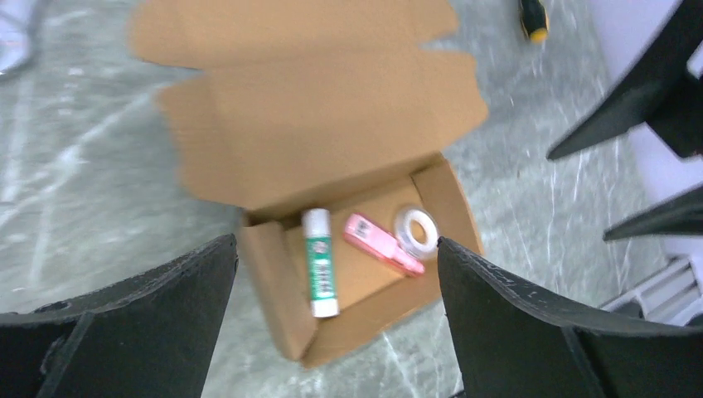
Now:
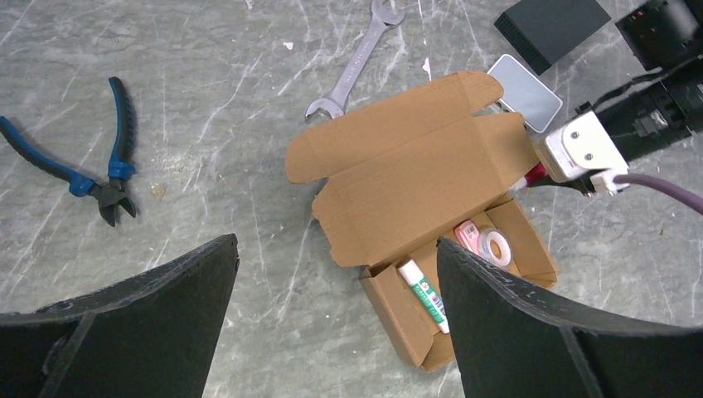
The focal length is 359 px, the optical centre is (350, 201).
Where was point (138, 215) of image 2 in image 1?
out of view
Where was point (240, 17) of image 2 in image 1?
out of view
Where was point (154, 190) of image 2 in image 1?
out of view
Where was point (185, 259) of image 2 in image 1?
on the gripper
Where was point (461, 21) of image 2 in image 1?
out of view
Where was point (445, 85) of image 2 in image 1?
out of view
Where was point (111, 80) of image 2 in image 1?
out of view
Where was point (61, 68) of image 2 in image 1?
out of view
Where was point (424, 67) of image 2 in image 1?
out of view
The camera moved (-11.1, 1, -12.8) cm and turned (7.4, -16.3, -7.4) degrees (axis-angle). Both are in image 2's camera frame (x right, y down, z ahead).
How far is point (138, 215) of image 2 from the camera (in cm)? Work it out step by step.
In image 1: out of view, so can't triangulate
Depth ≈ 34.7 cm
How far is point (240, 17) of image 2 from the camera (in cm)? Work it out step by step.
In image 1: out of view, so can't triangulate
Depth ≈ 42.5 cm
